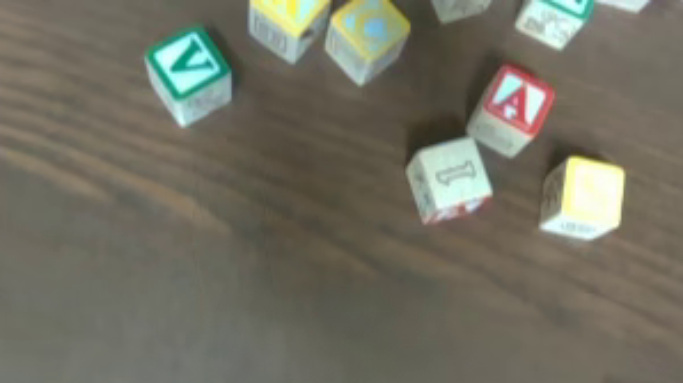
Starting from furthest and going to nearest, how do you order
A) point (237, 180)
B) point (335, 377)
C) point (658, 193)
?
point (658, 193) > point (237, 180) > point (335, 377)

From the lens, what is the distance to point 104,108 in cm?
37.6

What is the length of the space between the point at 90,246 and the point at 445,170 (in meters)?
0.173

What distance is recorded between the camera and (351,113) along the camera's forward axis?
391 mm

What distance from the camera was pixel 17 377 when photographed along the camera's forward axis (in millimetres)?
333

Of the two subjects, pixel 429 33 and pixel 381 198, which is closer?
pixel 381 198

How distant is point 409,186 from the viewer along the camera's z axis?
1.259 feet

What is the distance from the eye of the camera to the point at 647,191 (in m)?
0.400

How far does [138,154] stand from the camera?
14.60 inches

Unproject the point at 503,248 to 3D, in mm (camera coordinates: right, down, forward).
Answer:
(83, 30, 381)

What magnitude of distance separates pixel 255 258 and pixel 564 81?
194 millimetres

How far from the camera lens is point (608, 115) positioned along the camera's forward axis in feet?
1.347

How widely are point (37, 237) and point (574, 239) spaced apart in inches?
10.53

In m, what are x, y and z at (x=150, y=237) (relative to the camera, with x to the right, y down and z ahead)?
(-0.092, 0.023, 0.359)

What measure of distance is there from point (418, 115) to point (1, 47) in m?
0.213

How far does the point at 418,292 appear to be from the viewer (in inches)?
14.49

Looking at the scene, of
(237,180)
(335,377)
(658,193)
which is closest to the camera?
(335,377)

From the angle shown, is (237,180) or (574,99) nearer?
(237,180)

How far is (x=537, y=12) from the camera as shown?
39.8 cm

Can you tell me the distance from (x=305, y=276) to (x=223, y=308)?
1.68 inches

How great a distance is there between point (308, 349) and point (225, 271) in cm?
5.5

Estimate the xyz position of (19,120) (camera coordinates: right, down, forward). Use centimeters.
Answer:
(-15.8, -3.4, 36.8)

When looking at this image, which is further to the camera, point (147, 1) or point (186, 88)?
point (147, 1)
